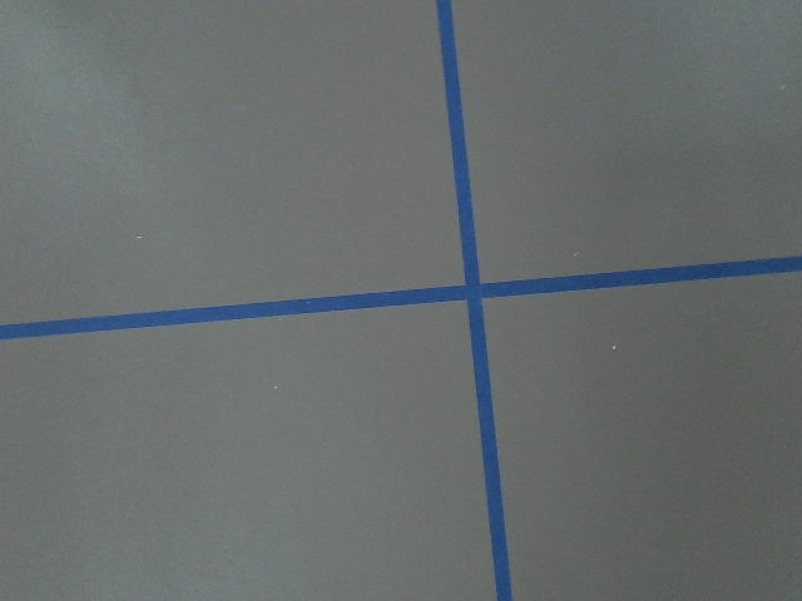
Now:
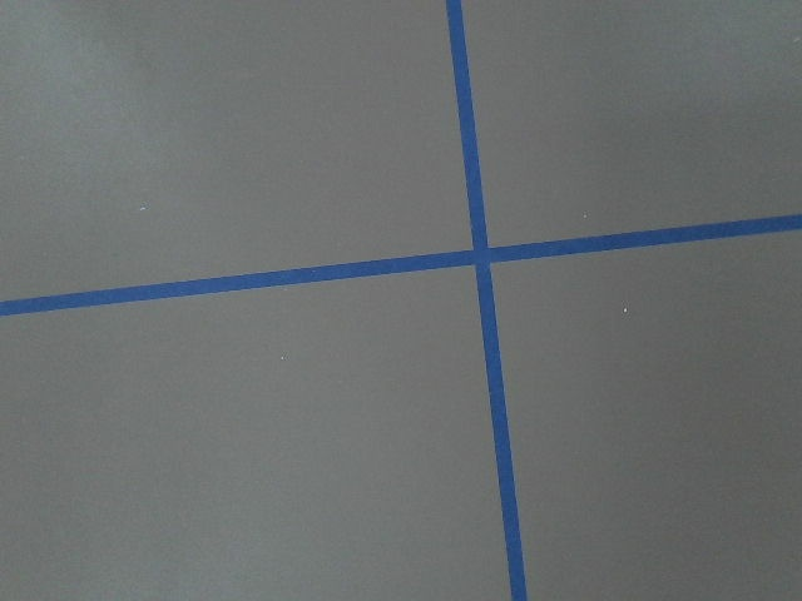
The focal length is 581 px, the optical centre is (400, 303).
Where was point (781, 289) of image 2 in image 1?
[765, 330]
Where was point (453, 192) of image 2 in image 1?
[446, 228]
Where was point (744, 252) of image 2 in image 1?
[730, 292]
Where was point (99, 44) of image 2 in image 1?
[98, 73]
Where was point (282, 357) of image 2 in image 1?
[274, 388]
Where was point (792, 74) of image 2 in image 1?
[778, 120]
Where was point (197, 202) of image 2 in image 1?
[192, 232]
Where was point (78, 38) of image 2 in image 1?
[76, 66]
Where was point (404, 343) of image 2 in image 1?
[395, 376]
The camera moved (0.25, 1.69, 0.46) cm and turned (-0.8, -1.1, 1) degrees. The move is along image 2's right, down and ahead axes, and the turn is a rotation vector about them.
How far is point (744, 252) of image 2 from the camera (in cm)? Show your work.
Same point in image 1: (730, 292)
Lens distortion: small
Without the rotation = (730, 292) rotated by (0.8, 1.1, -1) degrees = (745, 278)
Shift in y = 278 − 252 = 26 px
Pixels from centre = 278 − 303 = -25 px
Depth = (focal length × move down − pixels from centre × move ahead) / shift = (581 × 1.69 − (-25) × 0.46) / 26 = (981.89 − (-11.5)) / 26 = 993.39 / 26 = 38.2 cm
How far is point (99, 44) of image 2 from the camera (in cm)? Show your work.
Same point in image 1: (98, 73)
Lens distortion: small
Without the rotation = (98, 73) rotated by (0.8, 1.1, -1) degrees = (106, 71)
Shift in y = 71 − 44 = 27 px
Pixels from centre = 71 − 303 = -232 px
Depth = (focal length × move down − pixels from centre × move ahead) / shift = (581 × 1.69 − (-232) × 0.46) / 27 = (981.89 − (-106.72)) / 27 = 1088.61 / 27 = 40.3 cm
